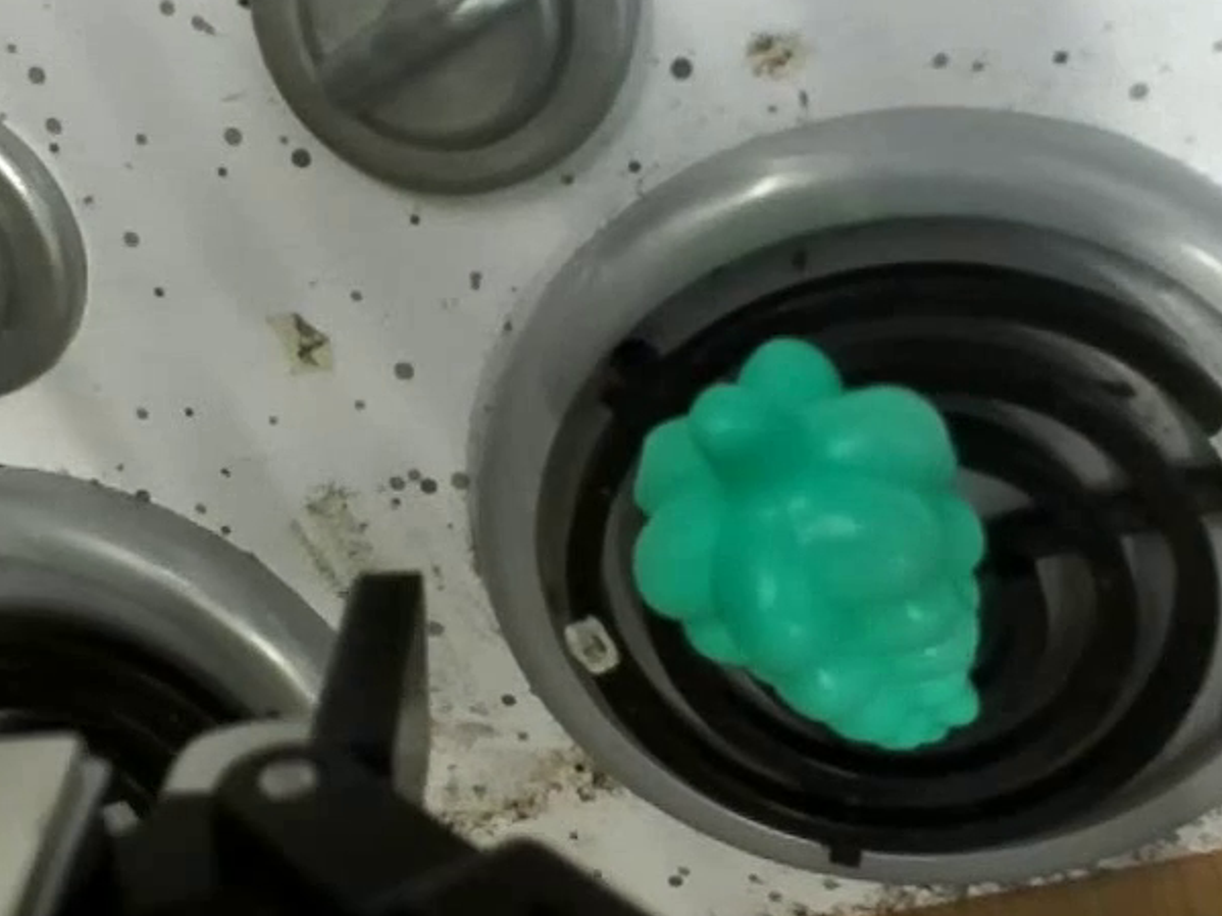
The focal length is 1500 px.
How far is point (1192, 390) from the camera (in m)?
0.196
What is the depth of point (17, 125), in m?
0.223
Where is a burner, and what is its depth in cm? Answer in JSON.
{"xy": [935, 164], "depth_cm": 19.7}
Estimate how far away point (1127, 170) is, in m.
0.194
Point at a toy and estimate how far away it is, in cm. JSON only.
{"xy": [815, 545], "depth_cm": 16.7}
